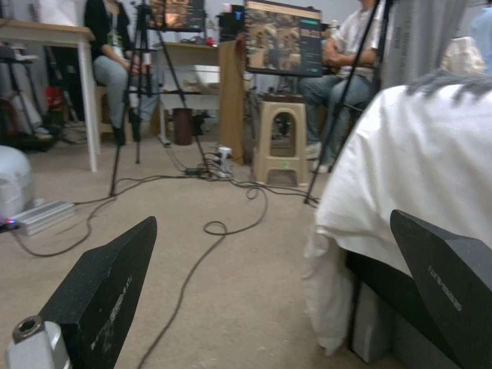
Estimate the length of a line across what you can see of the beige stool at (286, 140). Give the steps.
Real size: about 31.0 cm
Edge pixels: (259, 140), (305, 140)
Size in pixels = 305 - 259 = 46 px
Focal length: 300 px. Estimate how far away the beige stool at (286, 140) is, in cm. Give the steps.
Depth = focal length * real size / size in pixels = 300 * 31.0 / 46 = 202.2 cm
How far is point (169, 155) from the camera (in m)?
2.364
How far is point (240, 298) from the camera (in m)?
0.970
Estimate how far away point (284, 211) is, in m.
1.561
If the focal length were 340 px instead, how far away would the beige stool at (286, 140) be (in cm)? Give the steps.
Depth = focal length * real size / size in pixels = 340 * 31.0 / 46 = 229.1 cm
